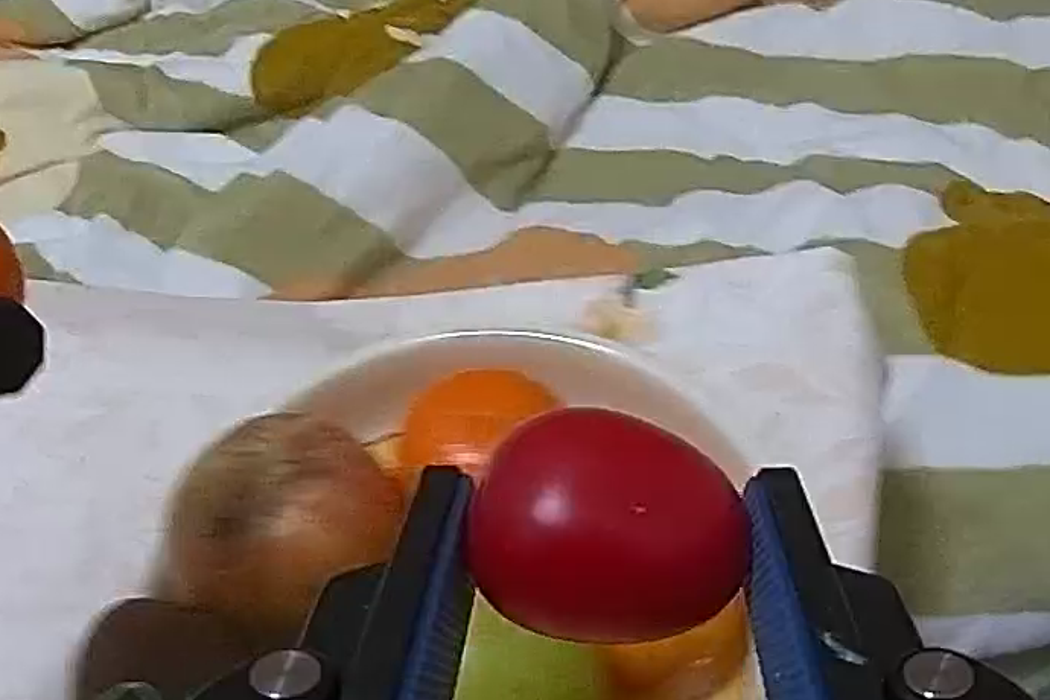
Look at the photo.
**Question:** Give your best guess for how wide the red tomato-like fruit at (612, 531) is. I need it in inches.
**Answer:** 1.3 inches

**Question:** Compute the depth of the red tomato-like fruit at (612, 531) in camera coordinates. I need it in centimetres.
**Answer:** 10.5 centimetres

